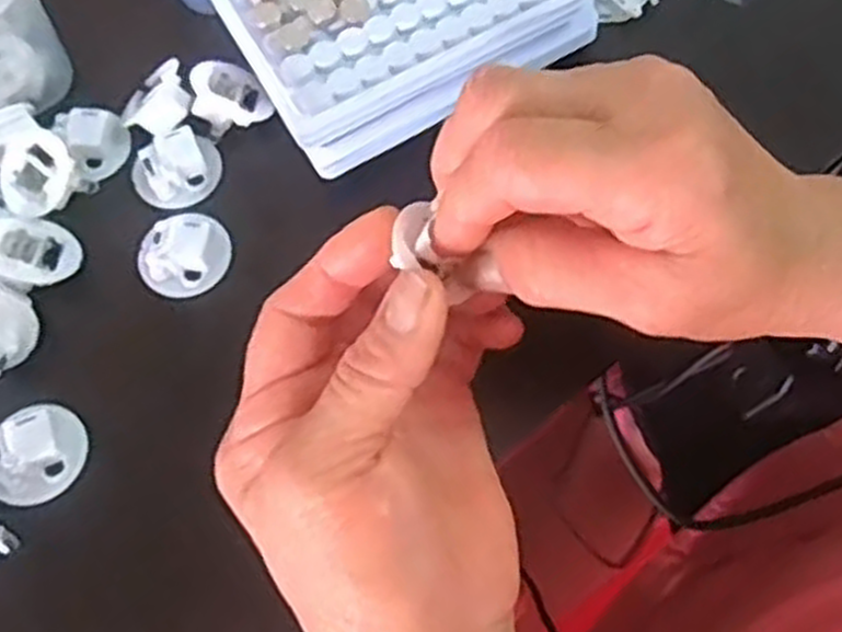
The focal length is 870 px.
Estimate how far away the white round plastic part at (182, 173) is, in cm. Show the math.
Edge pixels: (131, 170), (223, 170)
Actual size ≈ 3.6 cm
Size in pixels = 223 - 131 = 92 px
Depth = focal length · actual size / size in pixels = 870 · 3.6 / 92 = 34.0 cm
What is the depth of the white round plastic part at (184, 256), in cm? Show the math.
Edge pixels: (136, 256), (233, 256)
Actual size ≈ 3.6 cm
Size in pixels = 233 - 136 = 97 px
Depth = focal length · actual size / size in pixels = 870 · 3.6 / 97 = 32.3 cm
